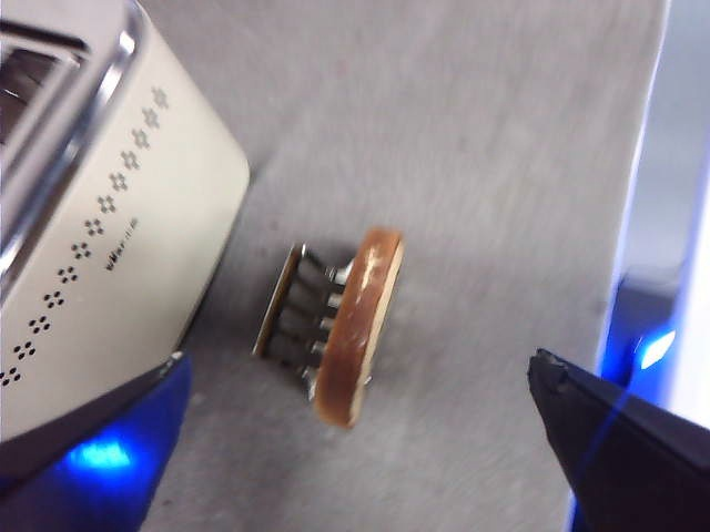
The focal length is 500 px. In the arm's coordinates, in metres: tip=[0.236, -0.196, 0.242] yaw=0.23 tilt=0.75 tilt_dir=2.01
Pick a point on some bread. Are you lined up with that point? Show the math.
Bread: at (357, 324)
Where the gripper would land if lowered straight down: (431, 425)
Error right in the picture ≈ -0.021 m
Error up in the picture ≈ 0.037 m
Picture right, in the arm's axes = (cos(yaw), sin(yaw)) = (cos(0.23), sin(0.23)) = (0.974, 0.228)
Picture up, in the arm's axes = (-sin(yaw), cos(yaw)) = (-0.228, 0.974)
Move = error right · picture right + error up · picture up = -0.021 · (0.974, 0.228) + 0.037 · (-0.228, 0.974) = (-0.029, 0.031) m
Goal = tip + move = (0.236, -0.196) + (-0.029, 0.031) = (0.207, -0.165) m
Distance to move = √((-0.029)² + 0.031²) = 0.042 m
Lined up (within 0.02 m)? 0.042 ≥ 0.02, so no
